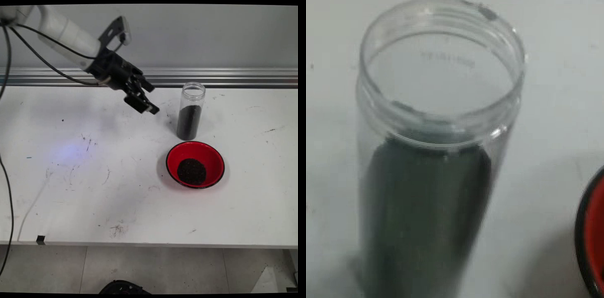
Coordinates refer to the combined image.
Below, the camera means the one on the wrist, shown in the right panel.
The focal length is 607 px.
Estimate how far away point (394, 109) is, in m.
0.211
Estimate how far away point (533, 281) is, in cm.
37.4
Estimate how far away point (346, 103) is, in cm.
44.6
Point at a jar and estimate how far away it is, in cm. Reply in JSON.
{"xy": [430, 188], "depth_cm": 24.1}
